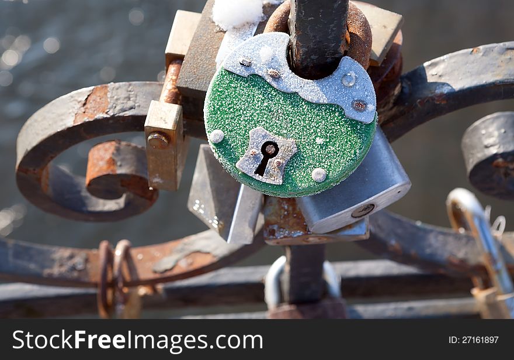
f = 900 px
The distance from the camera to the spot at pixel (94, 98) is 17.4 in.
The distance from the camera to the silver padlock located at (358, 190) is 16.4 in.
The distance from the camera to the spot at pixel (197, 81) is 16.5 in.
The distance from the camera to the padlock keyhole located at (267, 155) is 15.0 in.
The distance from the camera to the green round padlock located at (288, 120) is 15.0 in.
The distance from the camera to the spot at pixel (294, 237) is 17.1 in.
